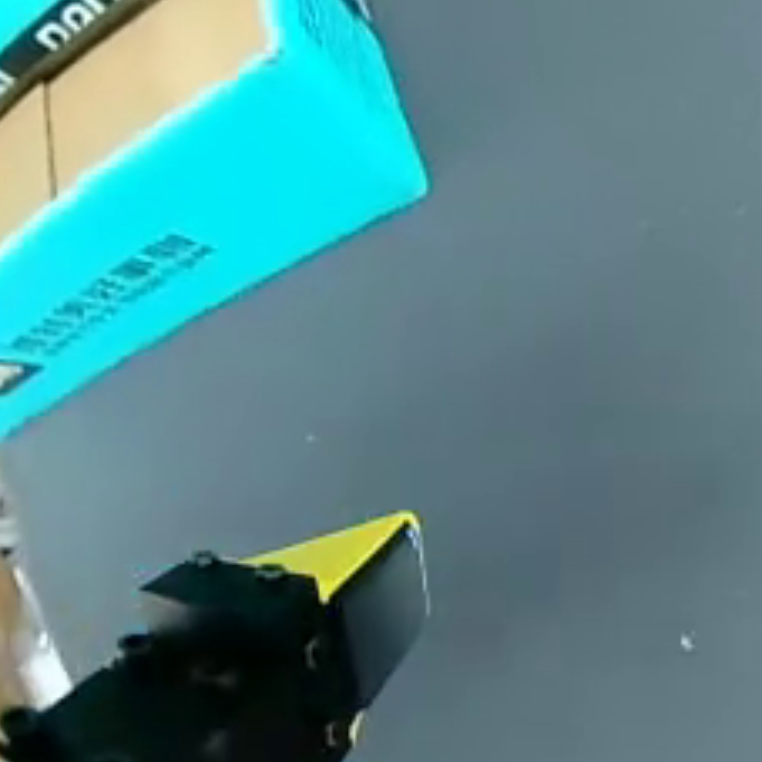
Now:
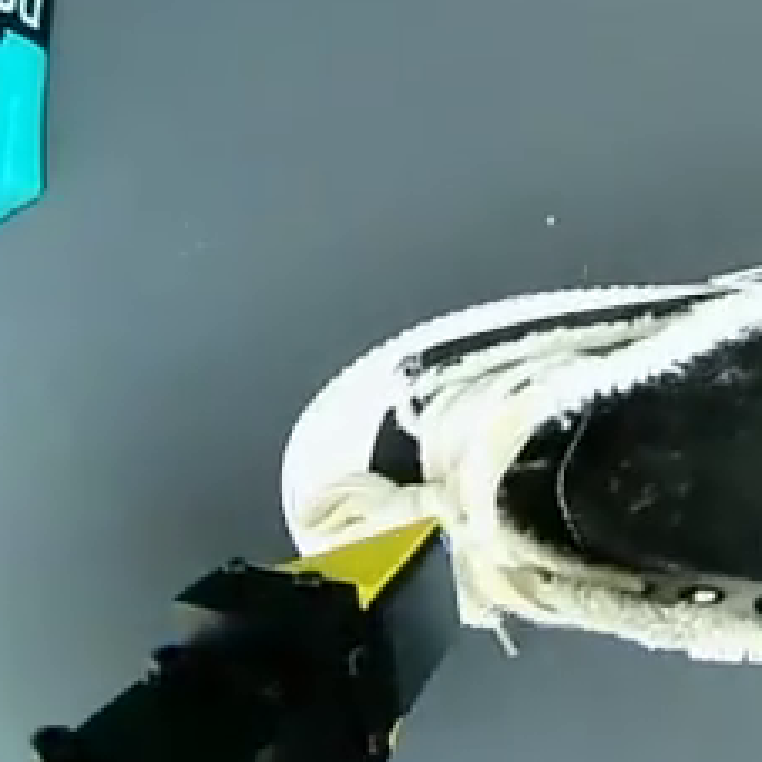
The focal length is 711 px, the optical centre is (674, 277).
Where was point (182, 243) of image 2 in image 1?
[684, 208]
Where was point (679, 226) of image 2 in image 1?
out of view
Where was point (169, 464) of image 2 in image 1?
[700, 431]
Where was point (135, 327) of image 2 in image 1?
[631, 301]
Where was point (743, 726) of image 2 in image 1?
out of view
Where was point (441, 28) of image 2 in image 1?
out of view
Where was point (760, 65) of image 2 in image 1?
out of view
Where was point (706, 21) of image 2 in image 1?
out of view
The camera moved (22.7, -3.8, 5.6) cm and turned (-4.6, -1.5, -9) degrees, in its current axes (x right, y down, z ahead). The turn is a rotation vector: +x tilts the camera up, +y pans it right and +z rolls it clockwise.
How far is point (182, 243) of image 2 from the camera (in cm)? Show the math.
Match in image 1: (684, 208)
Lens distortion: too large to triangulate
Estimated depth ≈ 24.9 cm
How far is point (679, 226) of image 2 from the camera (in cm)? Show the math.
Match in image 1: out of view, so can't triangulate
Estimated depth ≈ 24.6 cm
